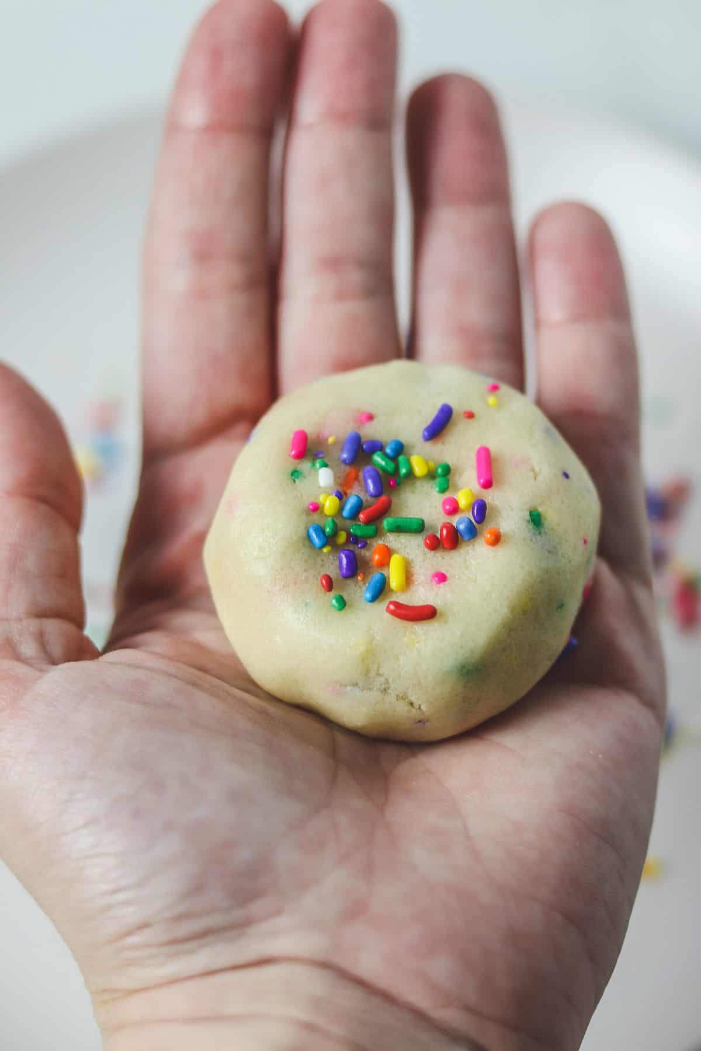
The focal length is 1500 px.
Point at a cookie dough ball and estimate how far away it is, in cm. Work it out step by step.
Location: (403, 550)
Edges: (224, 625), (583, 471)
Size in the image = √((583 − 224)² + (625 − 471)²) = 391 px
True size ≈ 5.6 cm
Depth = focal length × true size ÷ size in the image = 1500 × 5.6 ÷ 391 = 21.5 cm
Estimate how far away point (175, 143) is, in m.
0.264
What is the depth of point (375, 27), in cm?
26.8
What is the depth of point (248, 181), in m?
0.264
